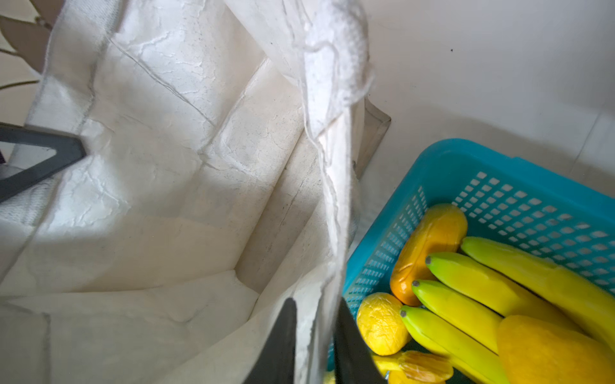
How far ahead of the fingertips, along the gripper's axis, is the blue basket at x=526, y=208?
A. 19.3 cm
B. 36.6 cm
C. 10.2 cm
C.
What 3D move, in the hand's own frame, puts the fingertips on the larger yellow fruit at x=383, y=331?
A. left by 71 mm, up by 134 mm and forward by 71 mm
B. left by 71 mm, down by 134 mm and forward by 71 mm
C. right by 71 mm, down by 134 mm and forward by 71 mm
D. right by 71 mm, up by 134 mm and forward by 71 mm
C.
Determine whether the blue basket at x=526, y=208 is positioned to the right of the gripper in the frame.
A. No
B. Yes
B.
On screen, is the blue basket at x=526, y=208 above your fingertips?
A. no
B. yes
B.
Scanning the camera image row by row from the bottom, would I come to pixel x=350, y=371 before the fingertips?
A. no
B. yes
B.
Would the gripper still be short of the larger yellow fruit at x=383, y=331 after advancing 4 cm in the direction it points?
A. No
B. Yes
B.
